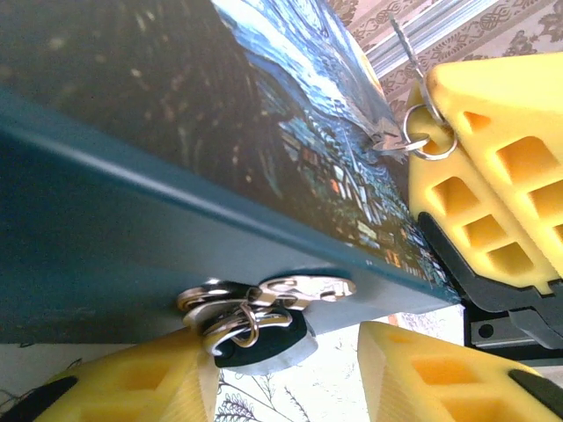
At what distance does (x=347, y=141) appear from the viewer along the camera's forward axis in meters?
0.08

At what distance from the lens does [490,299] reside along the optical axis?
10.3 cm

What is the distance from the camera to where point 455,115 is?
0.08 metres

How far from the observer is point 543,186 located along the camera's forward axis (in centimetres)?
8.3

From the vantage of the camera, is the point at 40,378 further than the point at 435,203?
No

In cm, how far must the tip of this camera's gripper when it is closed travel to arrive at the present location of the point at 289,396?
6.0

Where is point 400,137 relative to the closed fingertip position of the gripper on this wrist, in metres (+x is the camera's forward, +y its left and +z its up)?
(0.000, -0.030, 0.055)

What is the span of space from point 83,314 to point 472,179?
3.77 inches

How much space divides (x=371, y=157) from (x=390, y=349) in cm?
4.8

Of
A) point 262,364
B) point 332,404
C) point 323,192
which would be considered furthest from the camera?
point 332,404

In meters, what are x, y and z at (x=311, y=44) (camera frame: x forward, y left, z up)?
(0.091, -0.007, 0.045)

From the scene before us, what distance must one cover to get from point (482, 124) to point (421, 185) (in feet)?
0.07

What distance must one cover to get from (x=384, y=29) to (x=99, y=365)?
675 mm

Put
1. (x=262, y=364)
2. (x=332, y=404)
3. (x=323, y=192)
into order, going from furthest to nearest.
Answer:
(x=332, y=404) > (x=262, y=364) > (x=323, y=192)

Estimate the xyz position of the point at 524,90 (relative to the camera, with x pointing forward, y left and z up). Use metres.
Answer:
(0.076, -0.054, 0.027)

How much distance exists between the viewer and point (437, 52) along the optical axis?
0.61 metres

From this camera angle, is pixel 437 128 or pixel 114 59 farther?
pixel 437 128

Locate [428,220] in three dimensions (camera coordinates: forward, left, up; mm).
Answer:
(100, -42, -3)

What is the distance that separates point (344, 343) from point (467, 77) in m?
0.15

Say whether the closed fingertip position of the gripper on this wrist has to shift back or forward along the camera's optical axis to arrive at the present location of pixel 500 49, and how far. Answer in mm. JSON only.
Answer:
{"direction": "forward", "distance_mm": 456}

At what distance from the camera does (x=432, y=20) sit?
591 mm

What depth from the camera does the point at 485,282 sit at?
10.1 cm

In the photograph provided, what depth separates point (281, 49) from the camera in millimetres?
71

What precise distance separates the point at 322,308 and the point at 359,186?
0.103 feet

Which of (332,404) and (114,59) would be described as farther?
(332,404)

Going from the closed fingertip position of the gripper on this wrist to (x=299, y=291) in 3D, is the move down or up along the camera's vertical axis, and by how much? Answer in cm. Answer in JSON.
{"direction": "up", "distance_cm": 2.0}

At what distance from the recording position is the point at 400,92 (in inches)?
25.15
